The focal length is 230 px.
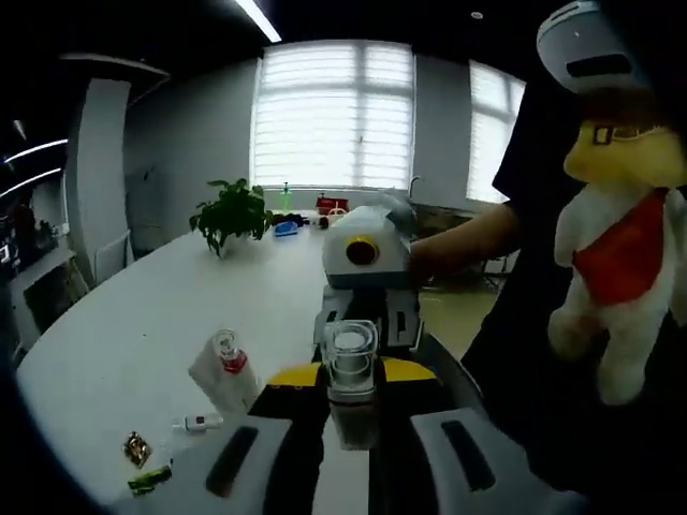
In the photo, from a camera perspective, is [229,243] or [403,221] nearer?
[403,221]

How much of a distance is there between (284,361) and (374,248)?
379 millimetres

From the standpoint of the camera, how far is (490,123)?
6.360 ft

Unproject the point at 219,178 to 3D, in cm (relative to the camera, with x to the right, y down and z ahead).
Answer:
(-151.1, -91.1, 224.0)

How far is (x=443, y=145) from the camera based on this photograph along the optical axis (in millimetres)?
2067

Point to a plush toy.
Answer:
(617, 268)

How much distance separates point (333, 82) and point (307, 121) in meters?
0.547

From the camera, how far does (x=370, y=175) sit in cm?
230.8

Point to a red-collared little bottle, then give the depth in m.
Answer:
(229, 354), 0.260 m

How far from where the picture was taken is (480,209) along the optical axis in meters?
2.312

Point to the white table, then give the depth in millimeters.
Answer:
(161,322), 469 millimeters

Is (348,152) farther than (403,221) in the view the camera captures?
Yes

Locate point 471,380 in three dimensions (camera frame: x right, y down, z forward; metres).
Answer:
(0.153, 0.154, 0.219)

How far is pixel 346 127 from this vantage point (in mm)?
2109

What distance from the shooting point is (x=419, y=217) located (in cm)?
207.0

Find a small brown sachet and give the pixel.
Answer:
(136,449)

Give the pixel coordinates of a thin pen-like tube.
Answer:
(198, 424)

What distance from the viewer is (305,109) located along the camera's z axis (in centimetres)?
203.4

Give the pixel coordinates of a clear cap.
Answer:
(351, 352)

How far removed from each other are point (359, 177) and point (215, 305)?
2056 mm

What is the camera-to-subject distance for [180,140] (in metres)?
2.013

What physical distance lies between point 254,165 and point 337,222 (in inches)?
99.60

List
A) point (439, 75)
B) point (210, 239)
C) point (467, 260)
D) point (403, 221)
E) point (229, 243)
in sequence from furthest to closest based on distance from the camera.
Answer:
1. point (439, 75)
2. point (229, 243)
3. point (210, 239)
4. point (467, 260)
5. point (403, 221)
